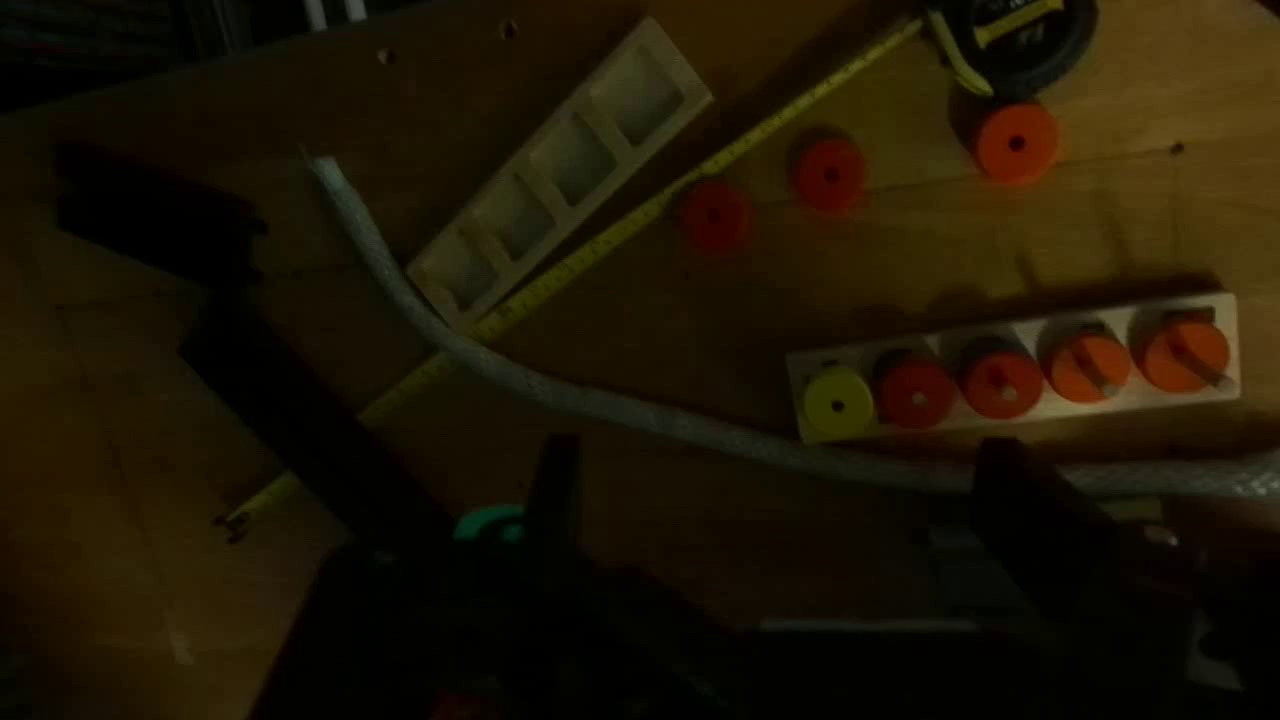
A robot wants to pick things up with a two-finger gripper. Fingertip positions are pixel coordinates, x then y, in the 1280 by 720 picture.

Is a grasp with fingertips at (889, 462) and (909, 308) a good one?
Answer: Yes

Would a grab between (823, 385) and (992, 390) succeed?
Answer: No

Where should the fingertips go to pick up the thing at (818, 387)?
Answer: [[814, 441], [939, 340]]

